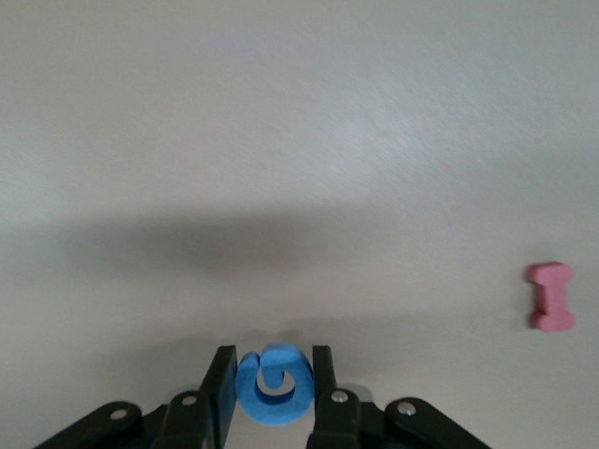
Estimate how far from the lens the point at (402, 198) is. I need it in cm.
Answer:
17.1 cm.
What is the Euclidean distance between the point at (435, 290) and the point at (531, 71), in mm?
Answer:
105 mm.
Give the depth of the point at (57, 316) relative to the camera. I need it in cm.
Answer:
17.4 cm.
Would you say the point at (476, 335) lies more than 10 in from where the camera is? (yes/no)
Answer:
No.
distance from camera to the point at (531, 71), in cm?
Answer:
16.6 cm.
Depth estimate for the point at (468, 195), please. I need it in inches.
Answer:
6.7 in.
